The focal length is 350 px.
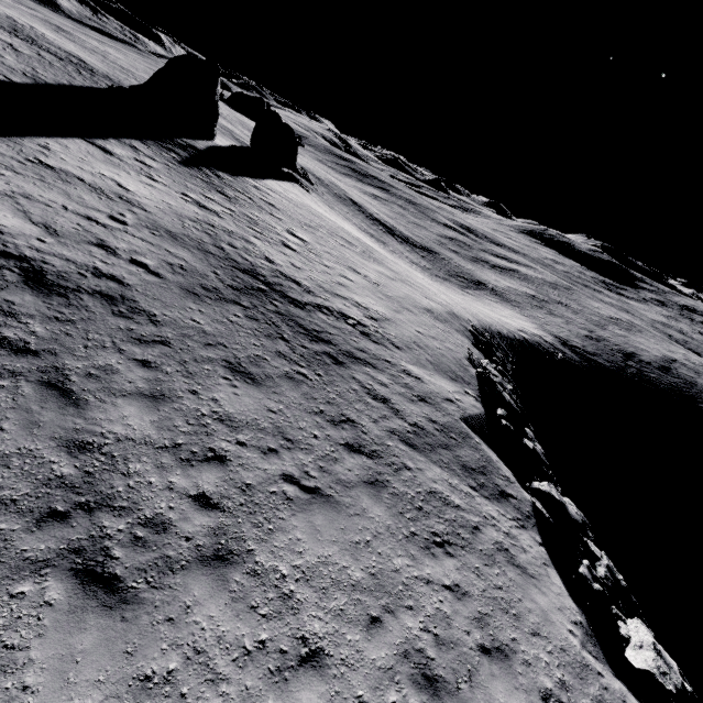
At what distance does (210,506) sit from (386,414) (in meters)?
6.44

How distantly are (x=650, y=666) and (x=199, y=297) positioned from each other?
15749 mm

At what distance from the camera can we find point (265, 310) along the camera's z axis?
45.4 ft

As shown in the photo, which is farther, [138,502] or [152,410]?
[152,410]

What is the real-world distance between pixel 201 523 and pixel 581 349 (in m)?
71.7

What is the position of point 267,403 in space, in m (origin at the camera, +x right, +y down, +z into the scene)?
(-2.36, 1.45, 9.92)

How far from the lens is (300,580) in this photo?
6.59 m

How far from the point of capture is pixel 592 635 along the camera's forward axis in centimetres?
862

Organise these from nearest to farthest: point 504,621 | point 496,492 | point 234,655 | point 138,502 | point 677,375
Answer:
point 234,655 < point 138,502 < point 504,621 < point 496,492 < point 677,375

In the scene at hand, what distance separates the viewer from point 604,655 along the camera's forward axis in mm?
8459

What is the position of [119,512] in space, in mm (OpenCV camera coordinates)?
(-4101, 2836, 6221)

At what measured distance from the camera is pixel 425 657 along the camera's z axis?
21.0ft

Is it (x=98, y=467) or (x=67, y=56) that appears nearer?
(x=98, y=467)

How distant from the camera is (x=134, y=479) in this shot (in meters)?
6.76

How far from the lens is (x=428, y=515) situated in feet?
30.0

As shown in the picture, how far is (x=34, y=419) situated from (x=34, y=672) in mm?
4173

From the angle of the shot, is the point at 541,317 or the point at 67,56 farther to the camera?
the point at 541,317

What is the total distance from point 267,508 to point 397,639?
11.2ft

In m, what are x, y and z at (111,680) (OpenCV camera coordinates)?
(-3.16, 4.33, 4.63)

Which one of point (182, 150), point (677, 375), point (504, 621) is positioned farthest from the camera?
point (677, 375)

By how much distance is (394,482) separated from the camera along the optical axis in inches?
377

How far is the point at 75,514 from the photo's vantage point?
5.91 metres

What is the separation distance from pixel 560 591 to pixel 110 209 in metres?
20.4
